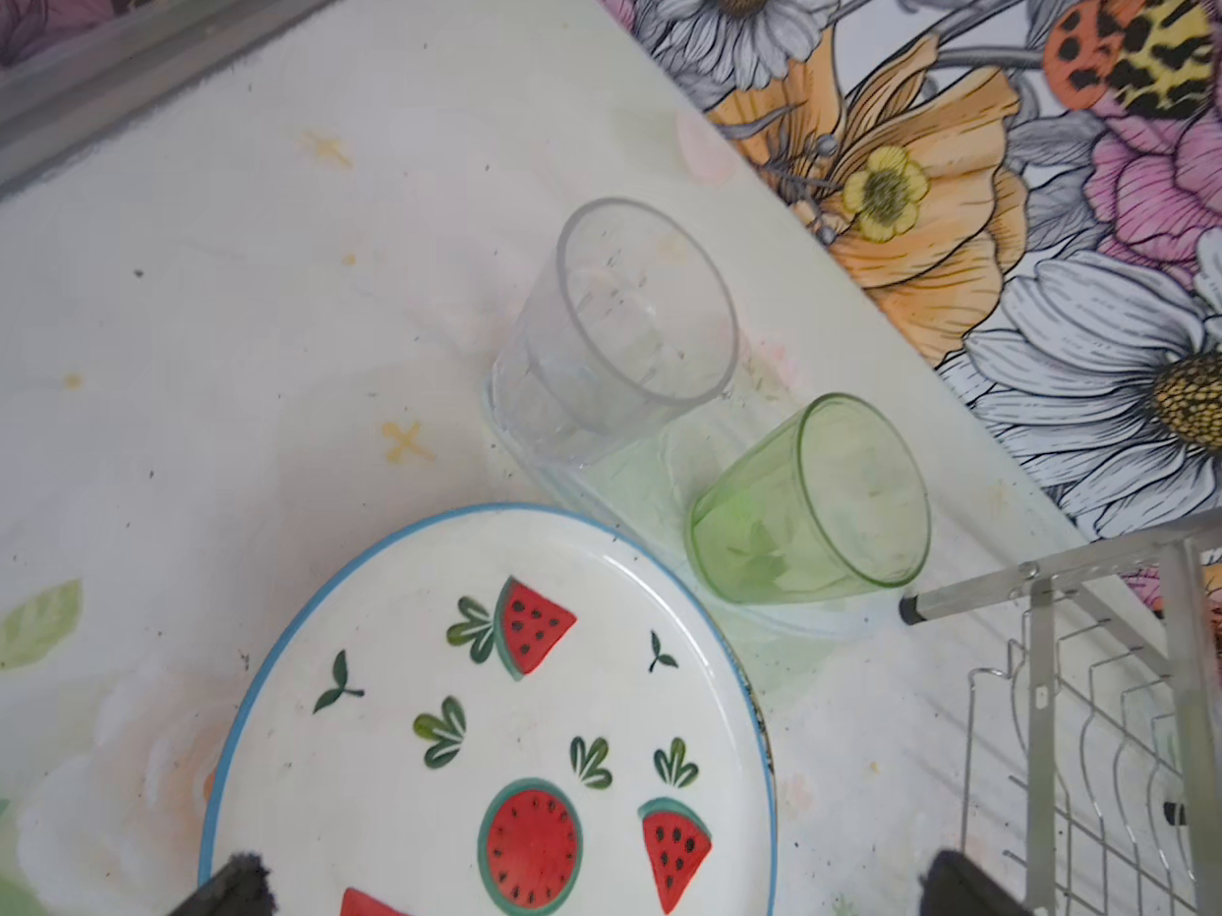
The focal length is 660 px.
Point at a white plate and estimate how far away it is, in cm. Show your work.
Location: (359, 804)
Edge pixels: (206, 817), (773, 817)
Apparent size = 773 - 206 = 567 px
Actual size ≈ 21.3 cm
Distance = focal length * actual size / apparent size = 660 * 21.3 / 567 = 24.8 cm
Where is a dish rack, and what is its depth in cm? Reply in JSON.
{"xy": [1138, 775], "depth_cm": 51.2}
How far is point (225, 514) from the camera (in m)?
0.239
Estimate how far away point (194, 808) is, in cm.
20.9
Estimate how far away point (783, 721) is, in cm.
34.3
